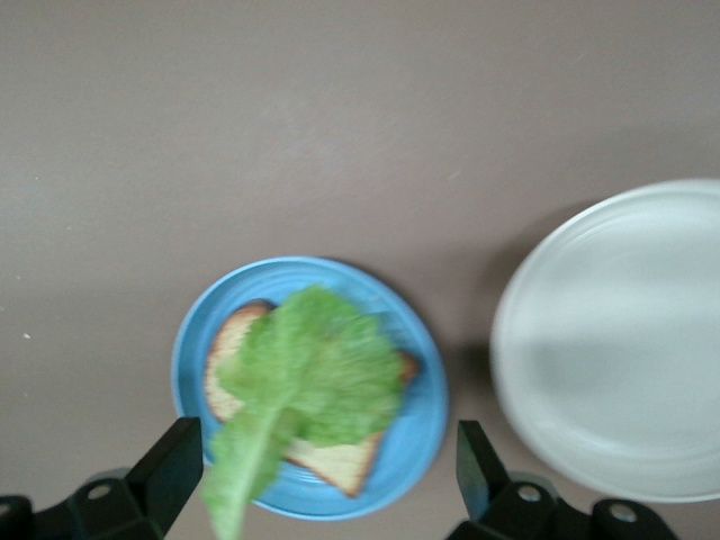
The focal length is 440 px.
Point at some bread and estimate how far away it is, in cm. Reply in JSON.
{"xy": [327, 456], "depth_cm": 30.7}
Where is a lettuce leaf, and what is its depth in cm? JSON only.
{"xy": [304, 389], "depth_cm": 27.6}
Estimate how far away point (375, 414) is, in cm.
28.5
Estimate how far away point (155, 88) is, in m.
0.311
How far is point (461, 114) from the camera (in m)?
0.276
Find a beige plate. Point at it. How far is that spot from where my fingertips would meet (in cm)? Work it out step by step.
Where the fingertips would meet: pixel (334, 430), depth: about 16.4 cm
Beige plate: pixel (612, 339), depth: about 27.5 cm
Ahead = object depth - fingertip depth = 27.5 - 16.4 = 11.1 cm
Right of the fingertips: about 17.0 cm
Down from the fingertips: about -1.7 cm
Straight-line distance = sqrt(ahead^2 + right^2 + down^2) = sqrt(11.1^2 + 17.0^2 + (-1.7)^2) = 20.4 cm
